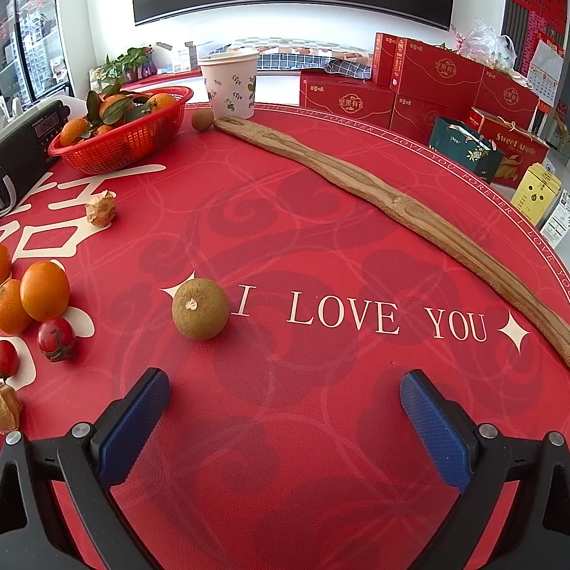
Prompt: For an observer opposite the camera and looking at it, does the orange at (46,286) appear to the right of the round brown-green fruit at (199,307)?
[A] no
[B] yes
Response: B

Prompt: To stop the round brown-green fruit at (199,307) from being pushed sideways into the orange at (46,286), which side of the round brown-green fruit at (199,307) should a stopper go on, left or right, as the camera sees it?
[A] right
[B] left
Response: B

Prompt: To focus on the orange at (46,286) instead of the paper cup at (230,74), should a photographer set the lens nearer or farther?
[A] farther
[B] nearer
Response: B

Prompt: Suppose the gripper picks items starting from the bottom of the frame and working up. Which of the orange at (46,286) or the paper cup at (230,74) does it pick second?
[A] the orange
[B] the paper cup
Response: B

